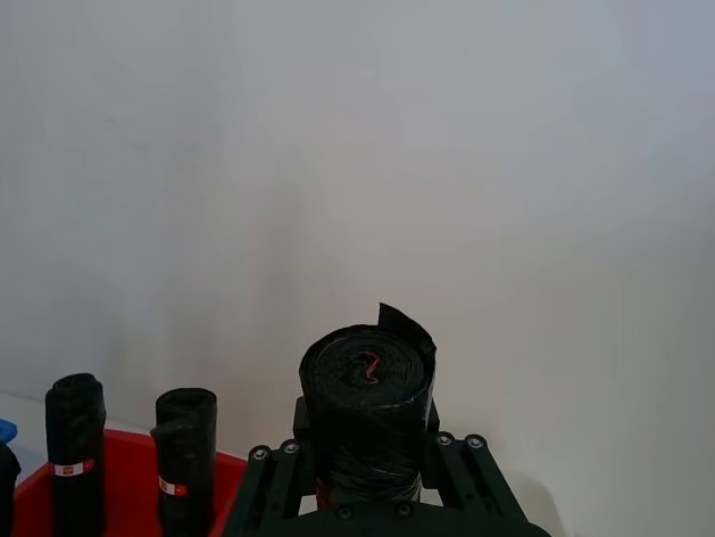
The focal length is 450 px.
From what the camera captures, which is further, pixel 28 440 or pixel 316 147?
pixel 28 440

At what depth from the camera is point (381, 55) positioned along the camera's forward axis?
41.7cm

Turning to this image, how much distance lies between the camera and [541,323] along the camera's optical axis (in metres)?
0.453

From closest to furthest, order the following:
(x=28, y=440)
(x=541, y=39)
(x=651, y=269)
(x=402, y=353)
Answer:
(x=402, y=353)
(x=541, y=39)
(x=651, y=269)
(x=28, y=440)

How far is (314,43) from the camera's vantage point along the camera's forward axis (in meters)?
0.424

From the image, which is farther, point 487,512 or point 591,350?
point 591,350

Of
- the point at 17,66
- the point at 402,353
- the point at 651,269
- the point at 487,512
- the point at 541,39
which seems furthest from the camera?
the point at 17,66

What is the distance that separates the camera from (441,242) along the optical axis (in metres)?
0.450

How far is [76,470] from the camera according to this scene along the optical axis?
366 mm

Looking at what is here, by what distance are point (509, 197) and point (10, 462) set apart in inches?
17.21

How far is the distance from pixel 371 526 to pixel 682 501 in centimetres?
53.8

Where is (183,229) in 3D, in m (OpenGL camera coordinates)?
(-0.192, 0.043, -0.491)

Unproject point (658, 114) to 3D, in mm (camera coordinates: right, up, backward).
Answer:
(265, 136, -393)

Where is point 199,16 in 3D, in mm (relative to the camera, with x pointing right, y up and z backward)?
(-155, 247, -434)

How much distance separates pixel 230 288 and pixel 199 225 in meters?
0.076

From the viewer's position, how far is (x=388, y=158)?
0.439 m

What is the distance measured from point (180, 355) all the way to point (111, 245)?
0.492 feet

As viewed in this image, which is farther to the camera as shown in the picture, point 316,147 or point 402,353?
point 316,147

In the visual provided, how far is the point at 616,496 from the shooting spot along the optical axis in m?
0.486

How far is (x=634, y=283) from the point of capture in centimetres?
43.0

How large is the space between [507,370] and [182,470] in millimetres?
325

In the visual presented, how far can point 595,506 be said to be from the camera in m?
0.492

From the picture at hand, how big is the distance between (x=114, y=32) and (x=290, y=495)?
0.501 m
